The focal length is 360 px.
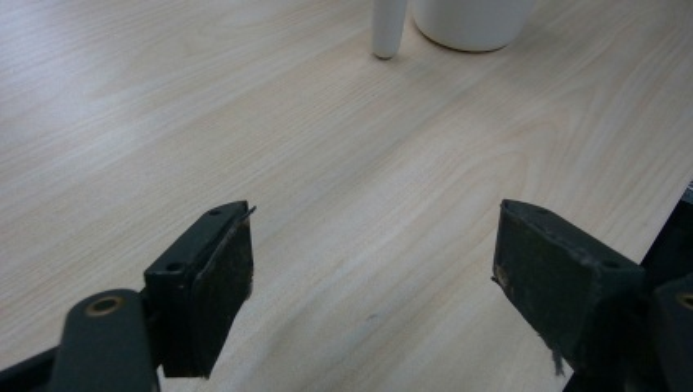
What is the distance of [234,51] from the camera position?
0.216m

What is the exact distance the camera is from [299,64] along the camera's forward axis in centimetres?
20.9

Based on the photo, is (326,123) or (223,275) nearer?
(223,275)

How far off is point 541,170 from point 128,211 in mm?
186

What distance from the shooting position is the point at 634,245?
14.5 centimetres

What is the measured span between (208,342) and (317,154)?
0.111m

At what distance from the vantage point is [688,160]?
17.3cm

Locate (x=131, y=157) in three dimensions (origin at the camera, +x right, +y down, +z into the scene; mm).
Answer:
(-101, -18, 166)

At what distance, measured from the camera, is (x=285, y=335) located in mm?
122

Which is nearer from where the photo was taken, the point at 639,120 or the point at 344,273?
the point at 344,273

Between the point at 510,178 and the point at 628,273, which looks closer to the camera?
the point at 628,273

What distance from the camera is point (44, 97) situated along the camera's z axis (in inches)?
7.43

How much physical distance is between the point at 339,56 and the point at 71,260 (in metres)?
0.169

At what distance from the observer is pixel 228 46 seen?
0.219 meters

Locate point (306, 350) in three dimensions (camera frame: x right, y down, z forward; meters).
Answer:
(-0.014, 0.052, 0.120)

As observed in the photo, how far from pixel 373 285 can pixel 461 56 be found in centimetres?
15.9

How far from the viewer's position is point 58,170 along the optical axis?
0.161 meters
